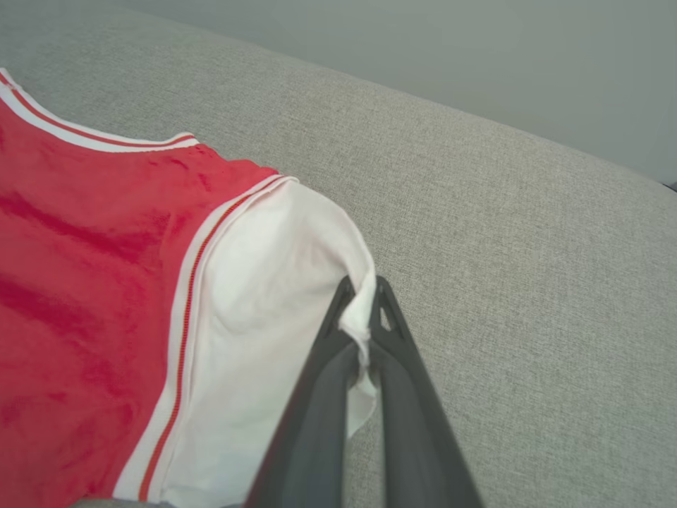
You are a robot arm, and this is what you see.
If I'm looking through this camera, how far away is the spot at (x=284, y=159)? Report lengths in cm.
approximately 23.5 cm

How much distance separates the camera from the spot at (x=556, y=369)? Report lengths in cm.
approximately 18.6 cm

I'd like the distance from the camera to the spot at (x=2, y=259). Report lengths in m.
approximately 0.176 m

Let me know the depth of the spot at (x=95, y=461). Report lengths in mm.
approximately 146 mm

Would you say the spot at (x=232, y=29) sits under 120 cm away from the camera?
yes

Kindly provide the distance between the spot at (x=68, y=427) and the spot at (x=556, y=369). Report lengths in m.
approximately 0.243 m

